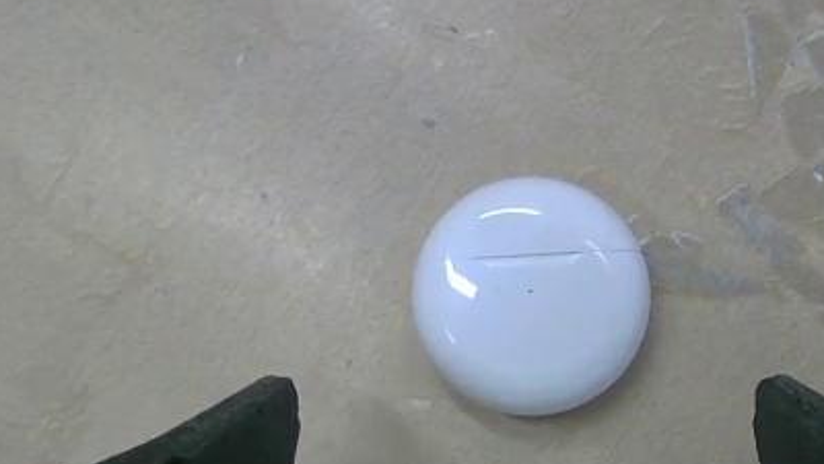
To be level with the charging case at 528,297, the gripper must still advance 22 mm.
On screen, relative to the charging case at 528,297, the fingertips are lower.
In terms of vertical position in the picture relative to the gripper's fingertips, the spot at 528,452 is further down.
